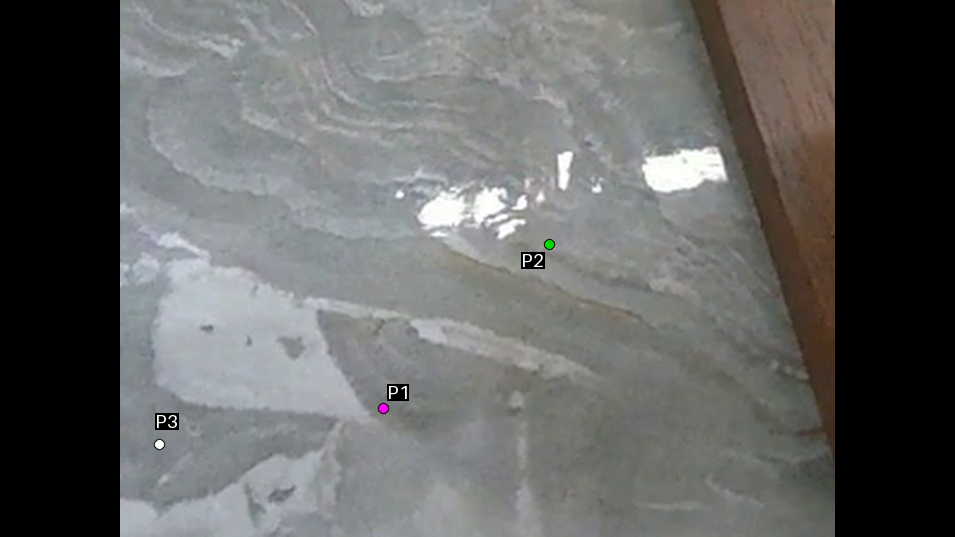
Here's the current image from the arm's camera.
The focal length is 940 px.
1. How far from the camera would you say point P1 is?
13 cm.
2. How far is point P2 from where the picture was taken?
13 cm.
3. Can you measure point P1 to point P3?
3 cm.
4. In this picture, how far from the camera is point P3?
13 cm.
